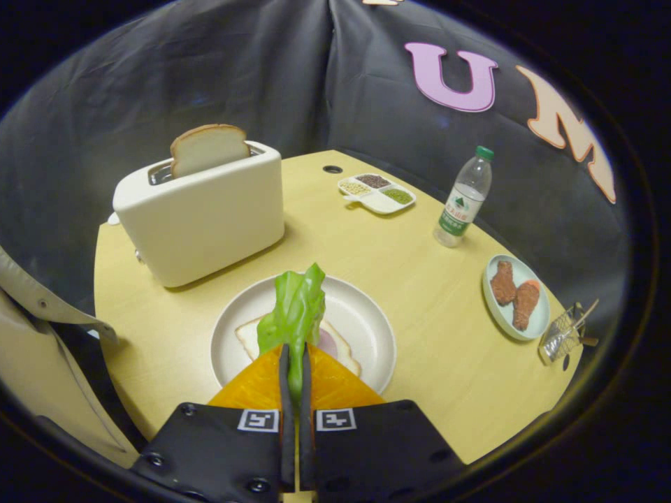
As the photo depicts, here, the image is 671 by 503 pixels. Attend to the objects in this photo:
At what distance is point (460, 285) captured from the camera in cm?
35.1

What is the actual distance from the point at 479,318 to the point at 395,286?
16.1 centimetres

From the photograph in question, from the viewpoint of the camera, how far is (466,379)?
22.5cm

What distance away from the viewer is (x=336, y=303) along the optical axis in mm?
277

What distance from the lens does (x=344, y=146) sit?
771 mm

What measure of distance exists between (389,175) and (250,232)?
0.504 meters

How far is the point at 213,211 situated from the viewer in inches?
9.03

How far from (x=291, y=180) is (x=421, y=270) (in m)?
0.376

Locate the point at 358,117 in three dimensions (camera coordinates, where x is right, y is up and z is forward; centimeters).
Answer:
(10.0, 53.3, 66.5)

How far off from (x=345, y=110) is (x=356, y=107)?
0.045m

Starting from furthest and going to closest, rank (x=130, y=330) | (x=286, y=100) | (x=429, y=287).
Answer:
(x=286, y=100), (x=429, y=287), (x=130, y=330)

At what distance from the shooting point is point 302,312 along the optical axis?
13.8cm

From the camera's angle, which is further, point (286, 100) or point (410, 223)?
point (286, 100)

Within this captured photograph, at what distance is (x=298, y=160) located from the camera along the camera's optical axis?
634 mm

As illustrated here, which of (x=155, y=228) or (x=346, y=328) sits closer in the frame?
(x=155, y=228)

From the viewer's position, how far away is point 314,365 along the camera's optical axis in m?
0.108

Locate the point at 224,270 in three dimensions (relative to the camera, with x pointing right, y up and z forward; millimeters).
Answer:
(-163, -32, 307)

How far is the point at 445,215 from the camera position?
393 mm

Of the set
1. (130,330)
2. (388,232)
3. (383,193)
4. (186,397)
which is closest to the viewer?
(186,397)

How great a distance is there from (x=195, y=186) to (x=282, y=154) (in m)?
0.646

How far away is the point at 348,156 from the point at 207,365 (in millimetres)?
761

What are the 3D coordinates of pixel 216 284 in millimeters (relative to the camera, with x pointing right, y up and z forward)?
(-166, -53, 288)

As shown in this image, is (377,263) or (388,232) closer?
(377,263)
